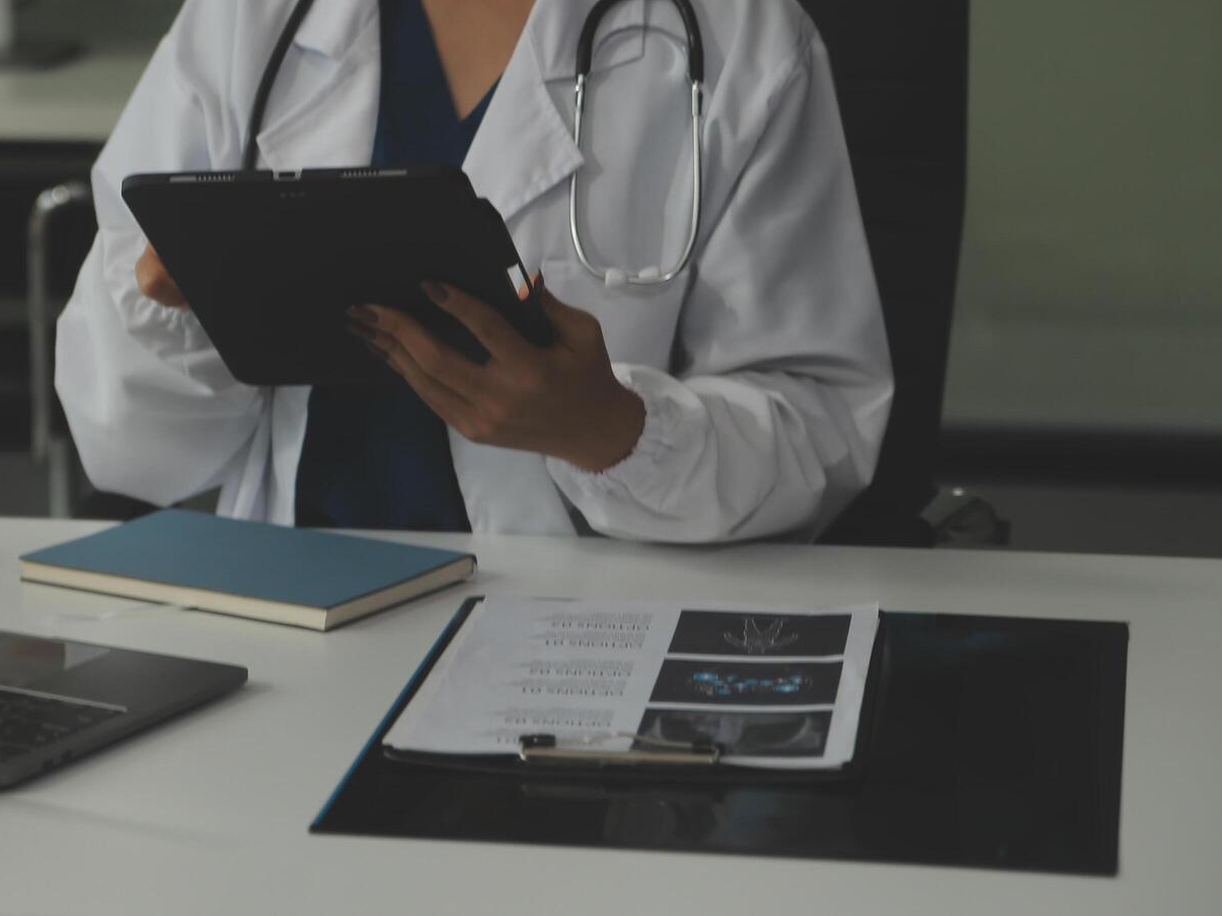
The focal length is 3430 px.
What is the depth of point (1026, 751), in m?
1.700
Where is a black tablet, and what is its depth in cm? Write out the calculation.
Pixel: (326, 262)
Edges: (156, 250), (524, 275)
Apparent span = sqrt((524 - 156)^2 + (275 - 250)^2) = 369 px
Actual span: about 20.9 cm
Depth = focal length * actual span / apparent span = 3430 * 20.9 / 369 = 194.3 cm
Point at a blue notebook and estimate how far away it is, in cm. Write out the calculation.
Pixel: (247, 569)
Edges: (21, 557), (465, 578)
Apparent span = sqrt((465 - 21)^2 + (578 - 557)^2) = 444 px
Actual span: about 25.4 cm
Depth = focal length * actual span / apparent span = 3430 * 25.4 / 444 = 196.2 cm
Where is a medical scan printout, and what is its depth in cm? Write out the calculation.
Pixel: (648, 682)
Edges: (423, 682), (867, 674)
Apparent span = sqrt((867 - 423)^2 + (682 - 674)^2) = 444 px
Actual span: about 22.9 cm
Depth = focal length * actual span / apparent span = 3430 * 22.9 / 444 = 176.9 cm
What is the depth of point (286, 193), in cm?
190.3
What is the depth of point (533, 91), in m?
2.217
